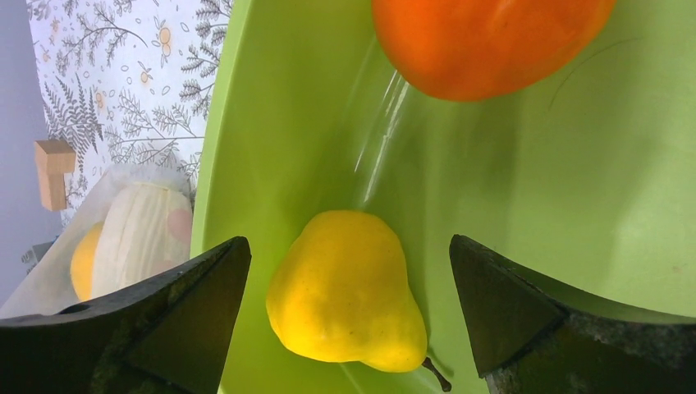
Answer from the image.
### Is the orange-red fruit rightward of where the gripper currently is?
Yep.

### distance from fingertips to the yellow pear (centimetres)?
~1.9 centimetres.

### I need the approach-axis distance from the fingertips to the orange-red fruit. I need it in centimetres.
~2.2 centimetres.

